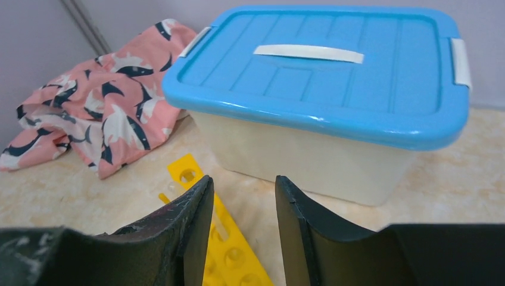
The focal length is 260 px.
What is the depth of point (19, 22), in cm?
56.3
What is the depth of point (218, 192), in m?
0.425
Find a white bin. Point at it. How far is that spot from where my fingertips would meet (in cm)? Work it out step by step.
Where the fingertips would meet: at (245, 180), depth: about 14.9 cm
White bin: at (321, 89), depth: about 27.3 cm
Forward = object depth - fingertip depth = 27.3 - 14.9 = 12.4 cm
Right of the fingertips: about 7.7 cm
Down from the fingertips: about -7.9 cm
Total distance = sqrt(forward^2 + right^2 + down^2) = sqrt(12.4^2 + 7.7^2 + (-7.9)^2) = 16.6 cm
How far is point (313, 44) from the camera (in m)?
0.331
